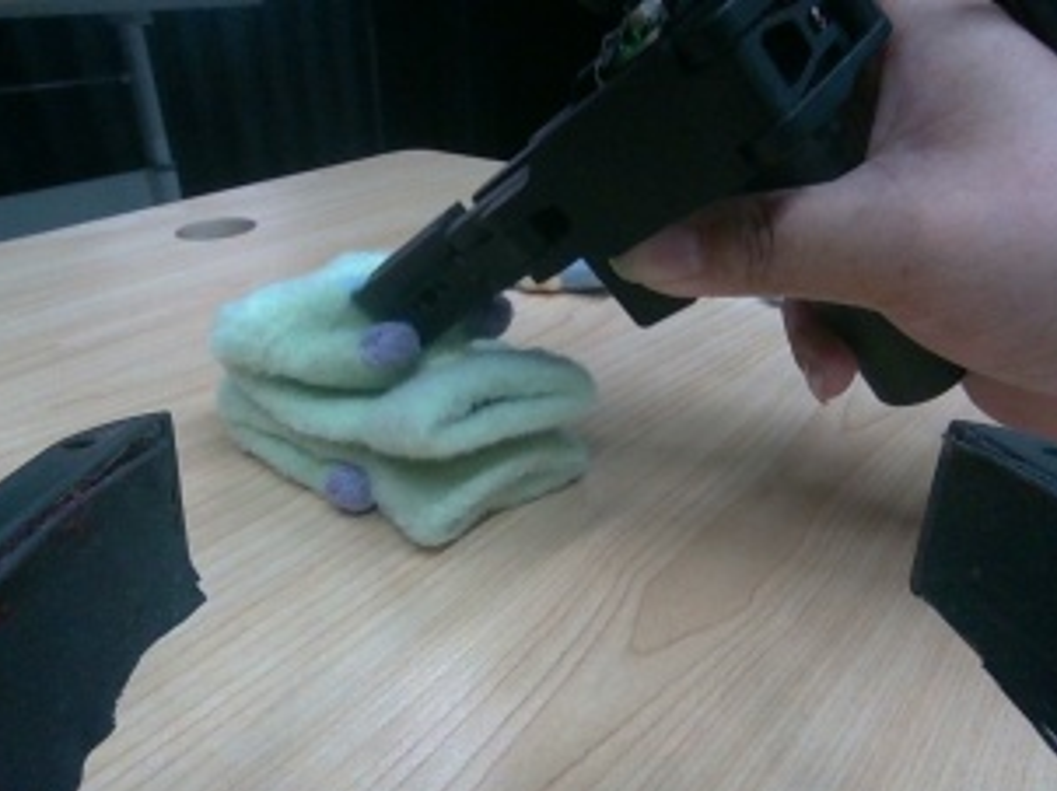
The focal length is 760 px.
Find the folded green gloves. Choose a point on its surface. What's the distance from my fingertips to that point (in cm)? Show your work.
Where the fingertips would meet: pixel (544, 471), depth ≈ 11.4 cm
Folded green gloves: pixel (414, 411), depth ≈ 19.3 cm
Ahead = object depth - fingertip depth = 19.3 - 11.4 = 7.9 cm
Right of the fingertips ≈ -2.6 cm
Down from the fingertips ≈ -1.0 cm
Total distance = sqrt(ahead^2 + right^2 + down^2) = sqrt(7.9^2 + (-2.6)^2 + (-1.0)^2) = 8.4 cm
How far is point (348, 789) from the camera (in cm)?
14.5
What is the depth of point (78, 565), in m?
0.07
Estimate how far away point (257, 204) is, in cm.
53.0
